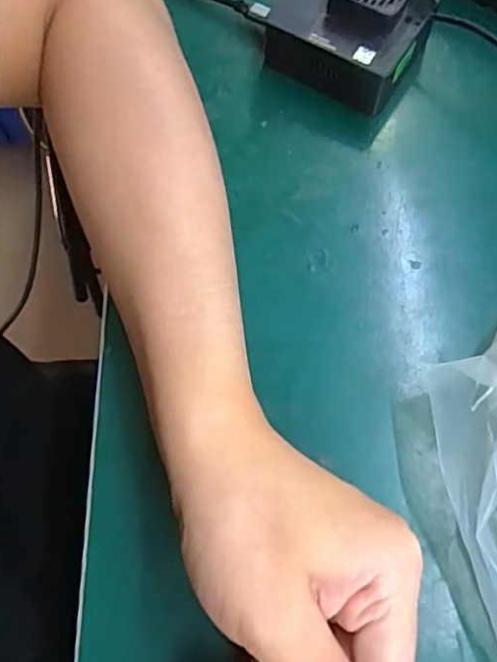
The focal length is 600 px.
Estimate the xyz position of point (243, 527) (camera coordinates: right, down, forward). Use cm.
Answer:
(-0.1, 6.2, 19.3)

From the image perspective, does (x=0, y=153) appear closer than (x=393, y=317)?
No

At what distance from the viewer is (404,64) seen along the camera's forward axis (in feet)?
1.068

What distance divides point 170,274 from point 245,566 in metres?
0.107

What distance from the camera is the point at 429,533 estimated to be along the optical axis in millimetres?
264

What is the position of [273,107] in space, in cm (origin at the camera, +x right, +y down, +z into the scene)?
(1.4, -12.9, 33.7)

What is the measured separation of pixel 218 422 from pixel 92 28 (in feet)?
0.573

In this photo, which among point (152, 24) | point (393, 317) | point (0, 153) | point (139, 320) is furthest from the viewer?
point (0, 153)

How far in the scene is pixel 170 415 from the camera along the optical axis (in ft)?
0.710

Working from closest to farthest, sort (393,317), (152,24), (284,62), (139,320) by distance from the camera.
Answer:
(139,320)
(152,24)
(393,317)
(284,62)

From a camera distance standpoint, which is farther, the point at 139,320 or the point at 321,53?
the point at 321,53

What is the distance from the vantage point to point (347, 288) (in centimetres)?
29.9

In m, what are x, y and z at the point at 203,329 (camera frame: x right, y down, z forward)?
(-0.017, -0.001, 0.224)

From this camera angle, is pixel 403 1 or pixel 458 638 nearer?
pixel 458 638

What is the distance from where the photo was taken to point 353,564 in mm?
193

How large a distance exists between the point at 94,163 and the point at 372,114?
6.76 inches

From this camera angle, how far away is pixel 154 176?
23.8cm

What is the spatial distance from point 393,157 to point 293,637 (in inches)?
9.80

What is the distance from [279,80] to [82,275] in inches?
31.21

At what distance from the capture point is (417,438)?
27.4 centimetres

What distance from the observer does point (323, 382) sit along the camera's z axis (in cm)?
28.3

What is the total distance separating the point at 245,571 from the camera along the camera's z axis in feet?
0.615
